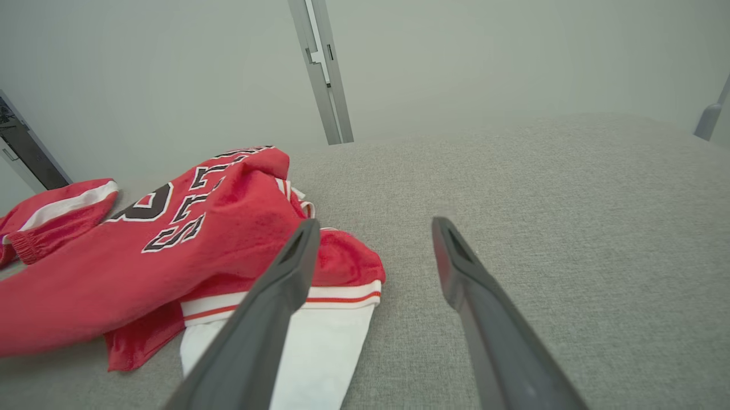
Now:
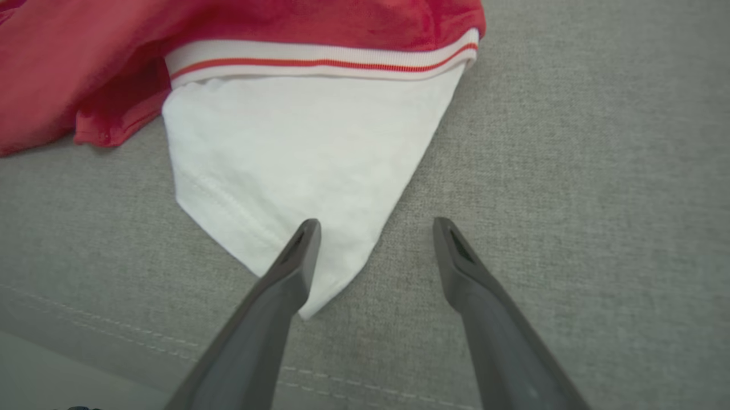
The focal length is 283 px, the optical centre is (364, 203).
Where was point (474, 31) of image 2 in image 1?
[378, 281]
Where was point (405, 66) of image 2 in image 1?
[342, 298]
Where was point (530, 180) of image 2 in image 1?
[424, 381]
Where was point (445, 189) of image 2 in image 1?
[371, 394]
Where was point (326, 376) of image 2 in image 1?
out of view
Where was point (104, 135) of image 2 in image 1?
[129, 361]
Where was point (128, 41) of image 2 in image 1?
[161, 305]
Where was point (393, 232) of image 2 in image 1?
out of view
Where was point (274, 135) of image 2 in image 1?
hidden
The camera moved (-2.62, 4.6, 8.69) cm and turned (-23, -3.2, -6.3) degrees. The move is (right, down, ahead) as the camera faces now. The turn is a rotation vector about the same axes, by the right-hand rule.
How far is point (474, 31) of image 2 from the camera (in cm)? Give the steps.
Match in image 1: (378, 281)
Lens distortion: small
With the camera's turn undone = (378, 281) rotated by (23, 3.2, 6.3) degrees = (391, 167)
Shift in y = 167 − 31 = 136 px
Pixels from centre = 167 − 203 = -36 px
Depth = (focal length × move down − pixels from centre × move ahead) ÷ shift = (283 × 4.6 − (-36) × 8.69) ÷ 136 = (1301.8 − (-312.84)) ÷ 136 = 1614.64 ÷ 136 = 11.9 cm
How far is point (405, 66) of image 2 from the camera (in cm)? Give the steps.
Match in image 1: (342, 298)
Lens distortion: small
With the camera's turn undone = (342, 298) rotated by (23, 3.2, 6.3) degrees = (355, 179)
Shift in y = 179 − 66 = 113 px
Pixels from centre = 179 − 203 = -24 px
Depth = (focal length × move down − pixels from centre × move ahead) ÷ shift = (283 × 4.6 − (-24) × 8.69) ÷ 113 = (1301.8 − (-208.56)) ÷ 113 = 1510.36 ÷ 113 = 13.4 cm
